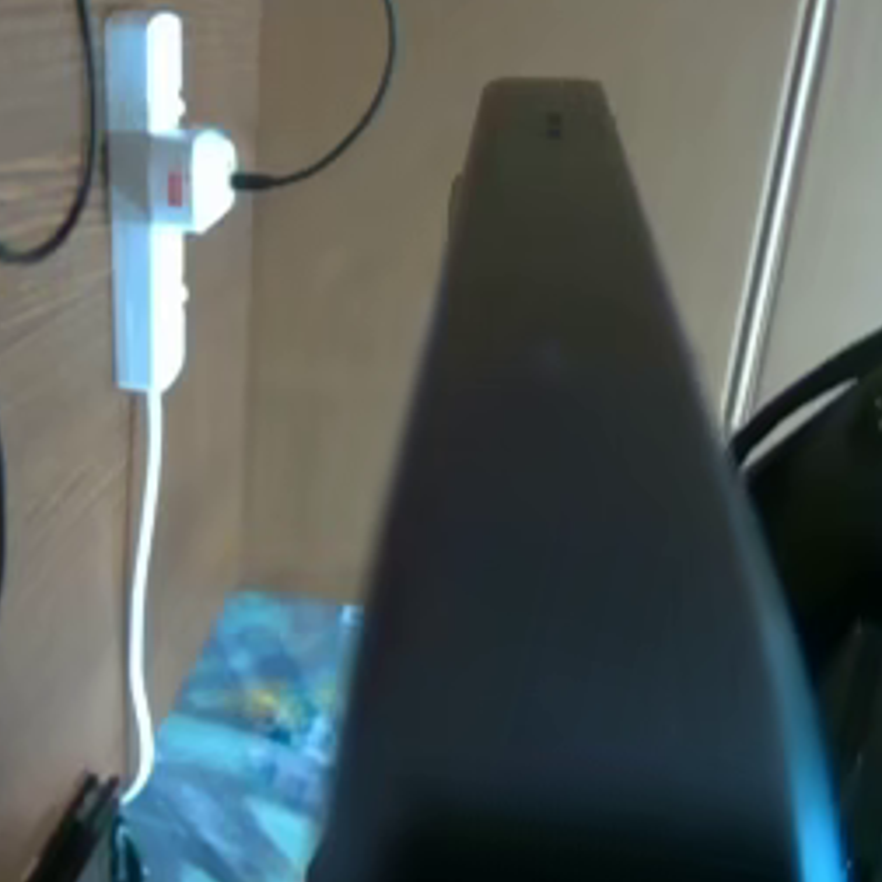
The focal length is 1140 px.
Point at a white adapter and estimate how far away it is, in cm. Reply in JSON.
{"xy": [173, 162], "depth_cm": 58.7}
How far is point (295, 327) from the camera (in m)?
1.009
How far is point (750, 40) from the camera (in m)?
0.898
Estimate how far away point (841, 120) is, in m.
0.916
